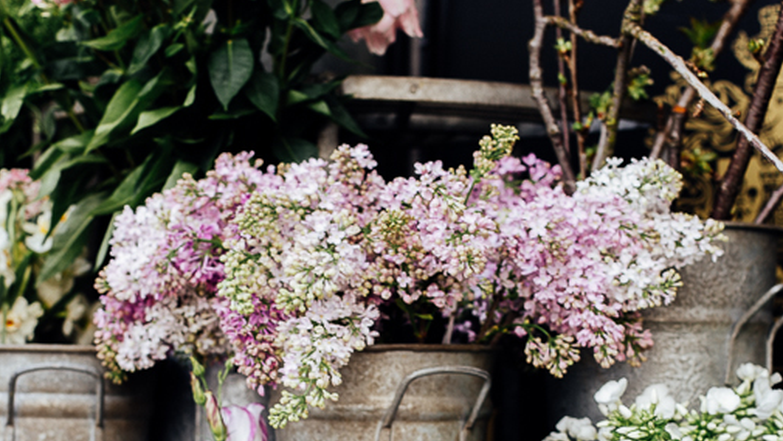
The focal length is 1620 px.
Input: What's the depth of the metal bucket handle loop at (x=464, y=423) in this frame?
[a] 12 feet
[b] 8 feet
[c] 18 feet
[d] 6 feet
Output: [d] 6 feet
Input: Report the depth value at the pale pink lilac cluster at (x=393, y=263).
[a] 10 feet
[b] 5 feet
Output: [b] 5 feet
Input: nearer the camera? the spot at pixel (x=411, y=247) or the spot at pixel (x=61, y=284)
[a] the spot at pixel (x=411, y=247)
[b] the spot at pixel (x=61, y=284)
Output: [a] the spot at pixel (x=411, y=247)
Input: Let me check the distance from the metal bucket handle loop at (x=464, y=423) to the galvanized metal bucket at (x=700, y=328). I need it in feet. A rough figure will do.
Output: 1 foot
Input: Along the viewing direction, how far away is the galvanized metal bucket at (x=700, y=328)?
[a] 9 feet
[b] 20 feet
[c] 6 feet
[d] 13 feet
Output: [c] 6 feet
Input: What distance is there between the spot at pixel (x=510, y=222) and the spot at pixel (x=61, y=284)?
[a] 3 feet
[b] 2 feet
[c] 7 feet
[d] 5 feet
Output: [b] 2 feet
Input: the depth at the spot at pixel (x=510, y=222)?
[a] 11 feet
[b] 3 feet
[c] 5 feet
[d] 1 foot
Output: [c] 5 feet
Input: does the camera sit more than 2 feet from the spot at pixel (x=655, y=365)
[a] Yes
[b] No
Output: [a] Yes
